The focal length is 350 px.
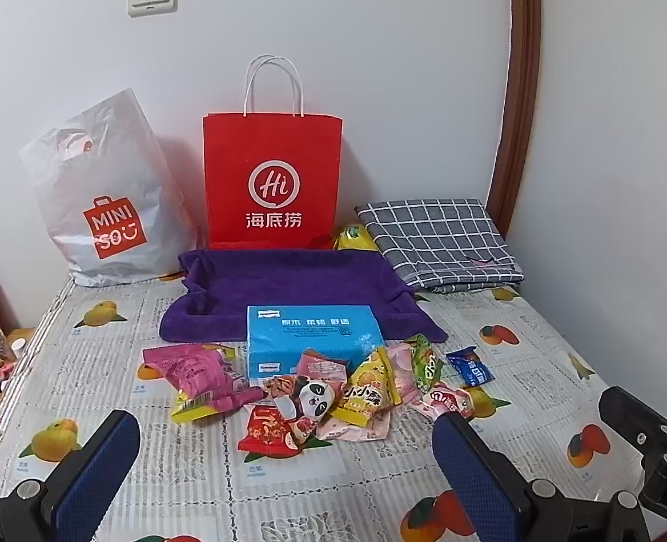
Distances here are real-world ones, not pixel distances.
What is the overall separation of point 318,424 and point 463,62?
77.4cm

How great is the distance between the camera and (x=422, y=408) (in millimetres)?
361

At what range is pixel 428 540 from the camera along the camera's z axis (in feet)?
0.758

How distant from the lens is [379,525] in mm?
243

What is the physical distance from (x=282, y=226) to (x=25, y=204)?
549 mm

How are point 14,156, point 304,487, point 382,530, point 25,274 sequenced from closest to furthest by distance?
point 382,530, point 304,487, point 14,156, point 25,274

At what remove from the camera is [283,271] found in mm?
610

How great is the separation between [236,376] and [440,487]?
9.30 inches

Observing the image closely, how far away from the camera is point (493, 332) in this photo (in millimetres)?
530

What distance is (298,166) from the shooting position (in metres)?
0.562

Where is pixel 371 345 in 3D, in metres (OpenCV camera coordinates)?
(0.043, 0.081, 0.379)

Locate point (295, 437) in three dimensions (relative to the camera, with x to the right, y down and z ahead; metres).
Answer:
(-0.033, 0.157, 0.306)

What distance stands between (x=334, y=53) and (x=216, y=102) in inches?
9.52

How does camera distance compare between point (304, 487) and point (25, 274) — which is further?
point (25, 274)

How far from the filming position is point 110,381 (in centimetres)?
33.8

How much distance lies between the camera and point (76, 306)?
45.0 cm

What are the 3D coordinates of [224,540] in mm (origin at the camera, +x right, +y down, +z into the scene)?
(-81, 214, 210)

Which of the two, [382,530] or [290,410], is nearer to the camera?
[382,530]

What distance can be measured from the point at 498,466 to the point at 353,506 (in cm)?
24.0

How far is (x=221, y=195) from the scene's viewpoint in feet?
1.806

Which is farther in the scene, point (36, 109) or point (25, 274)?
point (25, 274)

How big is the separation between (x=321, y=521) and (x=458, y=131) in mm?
786

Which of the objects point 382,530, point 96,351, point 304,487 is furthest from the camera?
point 96,351
